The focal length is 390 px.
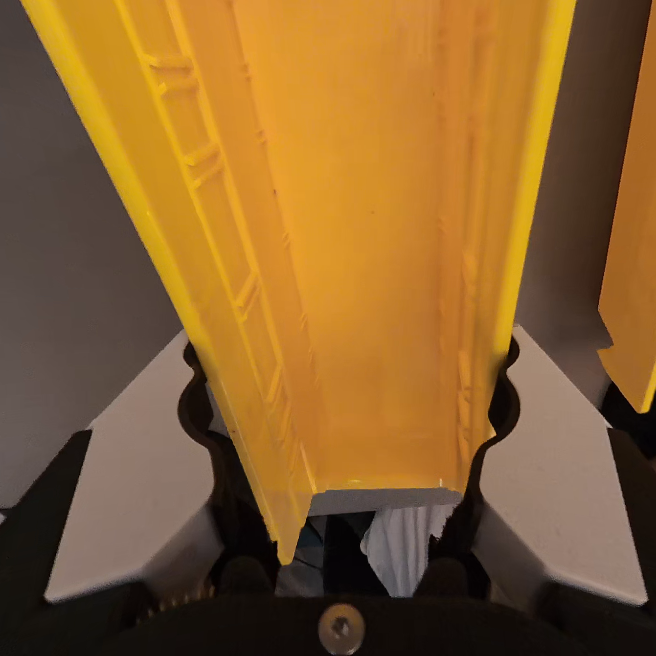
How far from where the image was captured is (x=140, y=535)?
0.065 meters

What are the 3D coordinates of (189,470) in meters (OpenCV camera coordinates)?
(-0.027, 0.028, 0.077)

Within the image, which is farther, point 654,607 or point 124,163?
point 124,163

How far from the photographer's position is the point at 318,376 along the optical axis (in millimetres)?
252

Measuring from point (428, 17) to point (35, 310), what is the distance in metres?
0.379

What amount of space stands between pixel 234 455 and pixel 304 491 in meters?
0.258

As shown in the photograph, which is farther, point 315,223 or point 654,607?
point 315,223

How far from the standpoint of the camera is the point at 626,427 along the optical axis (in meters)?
0.334

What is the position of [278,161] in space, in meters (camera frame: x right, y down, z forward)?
(-0.023, -0.078, 0.197)

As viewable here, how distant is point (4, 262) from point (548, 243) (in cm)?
42.2

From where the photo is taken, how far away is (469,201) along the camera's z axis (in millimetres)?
131

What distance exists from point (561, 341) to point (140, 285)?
35.1 centimetres

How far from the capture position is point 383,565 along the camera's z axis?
2.141 feet

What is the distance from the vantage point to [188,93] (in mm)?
127

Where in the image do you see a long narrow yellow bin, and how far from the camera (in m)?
(367, 191), 0.199 m

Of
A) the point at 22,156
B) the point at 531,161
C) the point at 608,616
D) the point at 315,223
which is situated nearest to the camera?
the point at 608,616

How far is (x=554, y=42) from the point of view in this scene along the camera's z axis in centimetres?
7.9

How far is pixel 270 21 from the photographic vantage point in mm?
170
